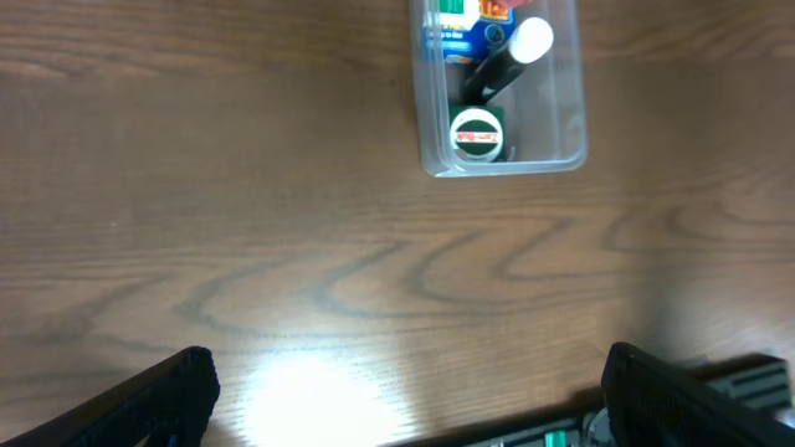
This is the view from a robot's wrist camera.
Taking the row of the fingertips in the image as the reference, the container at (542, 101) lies above it.
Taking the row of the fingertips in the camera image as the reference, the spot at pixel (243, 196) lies above it.
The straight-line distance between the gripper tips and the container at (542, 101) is 363 mm.
